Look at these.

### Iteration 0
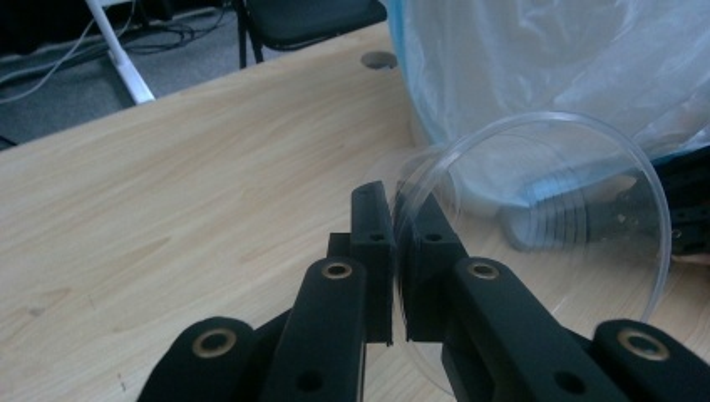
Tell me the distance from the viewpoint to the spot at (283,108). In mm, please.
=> 398
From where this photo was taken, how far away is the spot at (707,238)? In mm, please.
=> 212

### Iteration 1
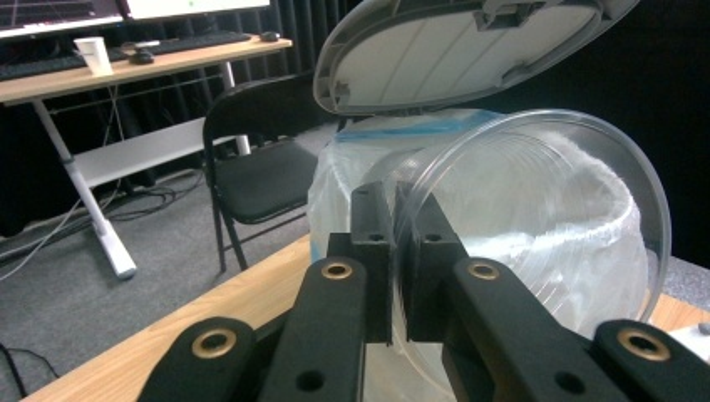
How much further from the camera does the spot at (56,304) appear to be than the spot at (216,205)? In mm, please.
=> 266
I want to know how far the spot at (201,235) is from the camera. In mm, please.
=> 1621
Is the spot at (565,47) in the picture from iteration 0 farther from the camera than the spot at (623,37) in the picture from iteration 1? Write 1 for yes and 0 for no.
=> 0
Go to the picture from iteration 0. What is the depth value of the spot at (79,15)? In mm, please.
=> 1571
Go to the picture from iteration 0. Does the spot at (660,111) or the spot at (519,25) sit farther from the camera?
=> spot at (660,111)
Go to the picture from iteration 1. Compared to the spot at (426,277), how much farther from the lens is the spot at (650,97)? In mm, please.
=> 935
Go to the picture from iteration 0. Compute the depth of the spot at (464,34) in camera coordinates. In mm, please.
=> 189
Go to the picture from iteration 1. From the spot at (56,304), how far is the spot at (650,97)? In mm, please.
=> 2058
